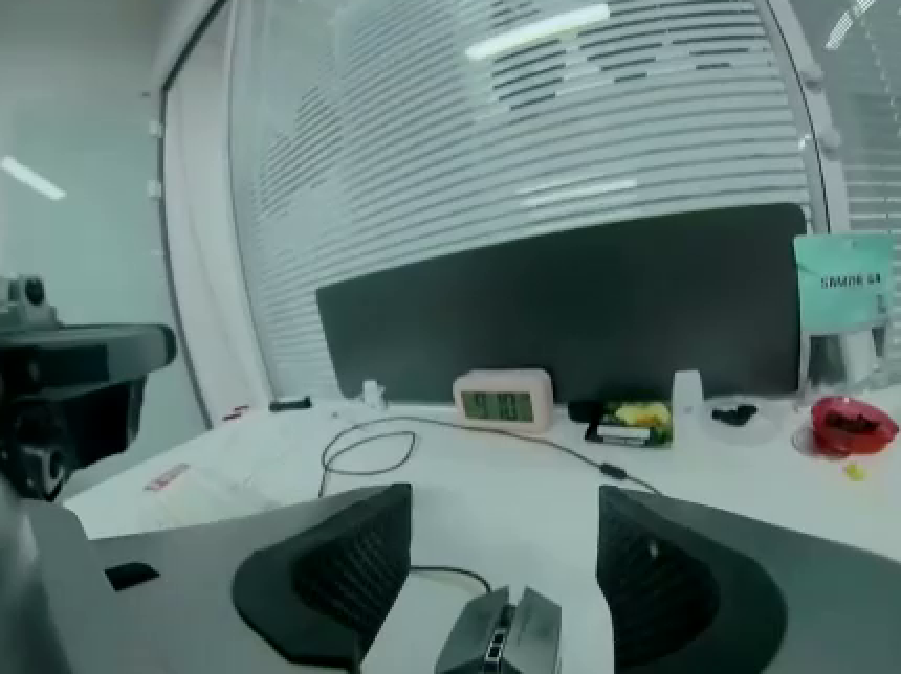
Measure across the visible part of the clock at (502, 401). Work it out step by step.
True span ≈ 7.9 cm
Opposite edges: (502, 371), (502, 428)
Span in pixels = 428 - 371 = 57 px
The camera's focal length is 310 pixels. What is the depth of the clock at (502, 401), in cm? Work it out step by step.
Depth = focal length · true span / span in pixels = 310 · 7.9 / 57 = 43.0 cm
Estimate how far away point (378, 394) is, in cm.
57.3
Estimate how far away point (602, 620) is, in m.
0.157
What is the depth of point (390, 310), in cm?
51.9
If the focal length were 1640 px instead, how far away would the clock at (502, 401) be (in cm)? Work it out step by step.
Depth = focal length · true span / span in pixels = 1640 · 7.9 / 57 = 227.3 cm
